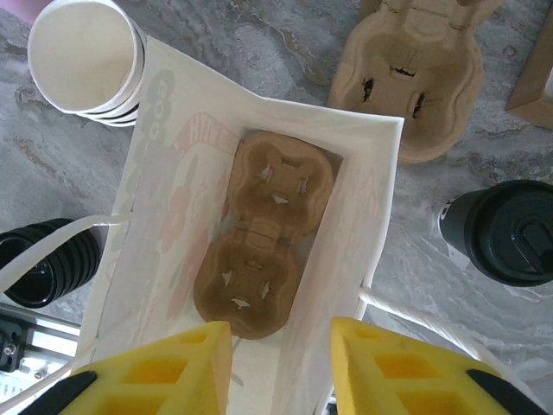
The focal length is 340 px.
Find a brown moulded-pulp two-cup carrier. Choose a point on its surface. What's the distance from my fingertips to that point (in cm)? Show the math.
Where the fingertips would meet: at (281, 335), depth ≈ 9.3 cm
Brown moulded-pulp two-cup carrier: at (409, 65), depth ≈ 28.4 cm
Ahead = object depth - fingertip depth = 28.4 - 9.3 = 19.1 cm
Right of the fingertips ≈ 11.1 cm
Down from the fingertips ≈ -15.6 cm
Straight-line distance = sqrt(ahead^2 + right^2 + down^2) = sqrt(19.1^2 + 11.1^2 + (-15.6)^2) = 27.0 cm
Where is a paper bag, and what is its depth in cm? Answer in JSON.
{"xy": [135, 289], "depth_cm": 19.0}
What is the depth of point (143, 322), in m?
0.22
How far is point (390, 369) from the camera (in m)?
0.07
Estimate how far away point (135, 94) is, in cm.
26.4
